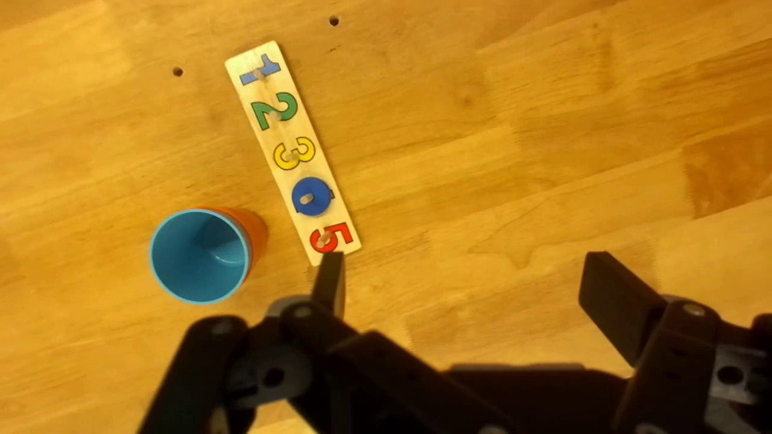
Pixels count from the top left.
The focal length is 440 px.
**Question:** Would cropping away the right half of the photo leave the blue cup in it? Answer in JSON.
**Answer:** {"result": "yes"}

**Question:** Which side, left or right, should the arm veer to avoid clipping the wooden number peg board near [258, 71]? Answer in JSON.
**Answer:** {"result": "right"}

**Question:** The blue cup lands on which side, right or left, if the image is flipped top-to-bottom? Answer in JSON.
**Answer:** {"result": "left"}

